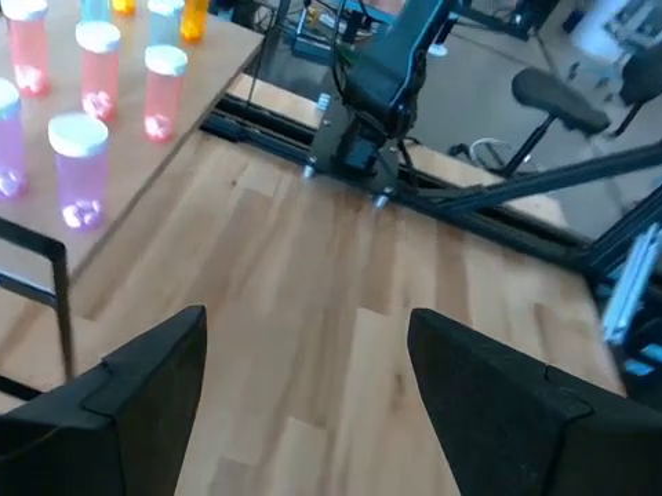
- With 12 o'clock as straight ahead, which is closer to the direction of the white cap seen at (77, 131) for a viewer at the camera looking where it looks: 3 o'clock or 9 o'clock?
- 9 o'clock
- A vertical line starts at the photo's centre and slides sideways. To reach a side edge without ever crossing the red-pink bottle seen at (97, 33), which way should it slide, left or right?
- right
